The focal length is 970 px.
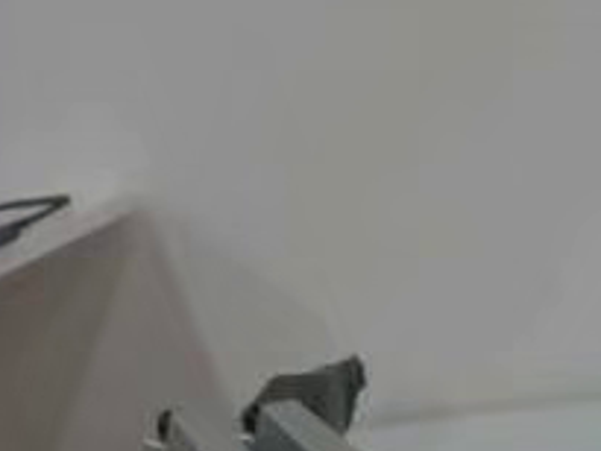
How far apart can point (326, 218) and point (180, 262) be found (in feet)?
0.41

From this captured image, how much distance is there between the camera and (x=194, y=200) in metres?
0.77

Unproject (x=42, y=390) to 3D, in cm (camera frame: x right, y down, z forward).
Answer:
(-19.8, 13.0, 85.1)

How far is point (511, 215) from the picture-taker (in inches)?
27.32

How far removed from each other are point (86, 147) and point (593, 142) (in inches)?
15.30

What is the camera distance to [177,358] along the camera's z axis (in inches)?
31.77

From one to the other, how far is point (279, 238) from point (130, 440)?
21.4 centimetres

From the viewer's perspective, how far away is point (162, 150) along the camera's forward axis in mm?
772

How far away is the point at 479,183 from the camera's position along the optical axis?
2.287 feet

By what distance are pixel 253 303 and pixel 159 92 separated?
0.575 feet

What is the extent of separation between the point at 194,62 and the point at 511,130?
0.797 feet

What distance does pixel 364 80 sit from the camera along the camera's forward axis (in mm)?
708

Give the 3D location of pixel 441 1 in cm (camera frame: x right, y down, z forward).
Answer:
(10.0, -16.0, 67.7)

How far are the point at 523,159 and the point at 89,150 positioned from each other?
335mm

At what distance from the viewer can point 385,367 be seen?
0.75 metres

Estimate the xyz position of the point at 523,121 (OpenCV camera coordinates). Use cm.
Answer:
(16.0, -7.4, 67.7)

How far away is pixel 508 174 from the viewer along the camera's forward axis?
68.8cm

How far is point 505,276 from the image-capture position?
2.315ft
